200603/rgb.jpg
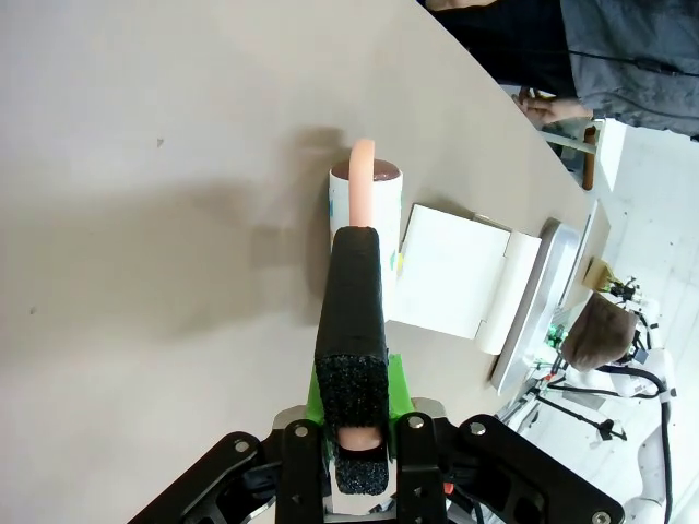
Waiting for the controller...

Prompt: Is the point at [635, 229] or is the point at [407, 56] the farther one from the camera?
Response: The point at [635, 229], it's more distant.

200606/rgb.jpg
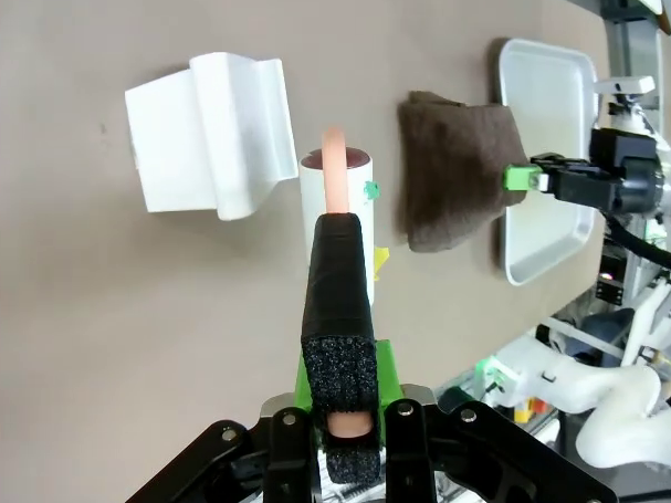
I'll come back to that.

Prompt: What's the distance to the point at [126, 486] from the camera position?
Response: The camera is 0.352 metres from the point at [126, 486].

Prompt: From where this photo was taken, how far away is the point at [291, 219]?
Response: Depth: 0.380 metres.

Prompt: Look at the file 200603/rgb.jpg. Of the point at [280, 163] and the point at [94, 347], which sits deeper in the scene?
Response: The more distant is the point at [280, 163].

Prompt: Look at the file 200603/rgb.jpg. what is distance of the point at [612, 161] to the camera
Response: Estimated at 1.231 metres.

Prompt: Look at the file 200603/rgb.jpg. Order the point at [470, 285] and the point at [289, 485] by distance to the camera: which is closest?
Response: The point at [289, 485], I think.

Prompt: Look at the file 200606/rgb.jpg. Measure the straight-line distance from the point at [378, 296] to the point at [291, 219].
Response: Straight line: 0.149 metres.

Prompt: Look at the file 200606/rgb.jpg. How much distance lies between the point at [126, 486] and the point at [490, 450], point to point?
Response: Roughly 0.438 metres.

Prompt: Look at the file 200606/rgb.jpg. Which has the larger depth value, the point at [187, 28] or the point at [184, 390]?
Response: The more distant is the point at [184, 390].

